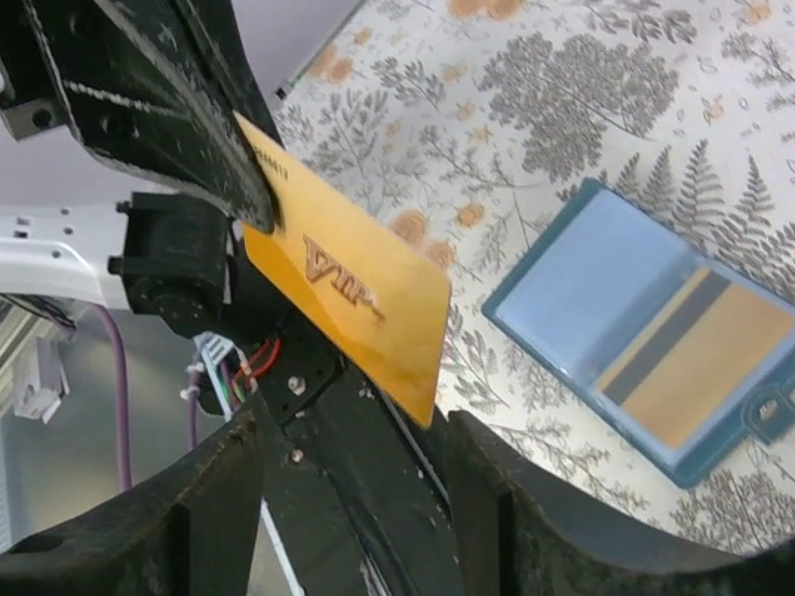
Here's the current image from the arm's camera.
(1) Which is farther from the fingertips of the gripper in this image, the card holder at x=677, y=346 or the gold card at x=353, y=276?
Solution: card holder
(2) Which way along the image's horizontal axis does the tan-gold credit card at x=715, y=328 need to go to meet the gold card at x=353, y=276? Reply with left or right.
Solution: left
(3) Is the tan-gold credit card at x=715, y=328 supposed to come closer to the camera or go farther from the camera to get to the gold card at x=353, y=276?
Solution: closer
